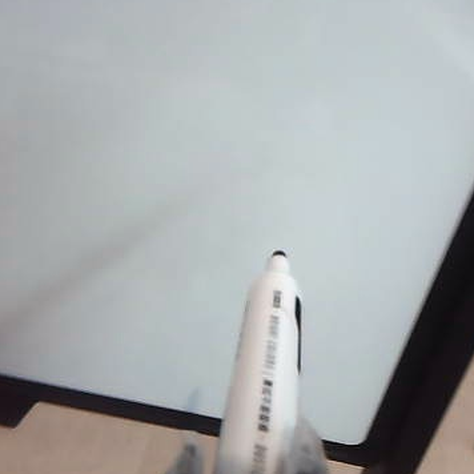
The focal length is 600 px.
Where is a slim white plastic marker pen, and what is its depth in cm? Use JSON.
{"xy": [260, 420], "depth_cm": 10.3}
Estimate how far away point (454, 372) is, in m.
0.35
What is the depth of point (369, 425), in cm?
39.0
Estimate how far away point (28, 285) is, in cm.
34.9
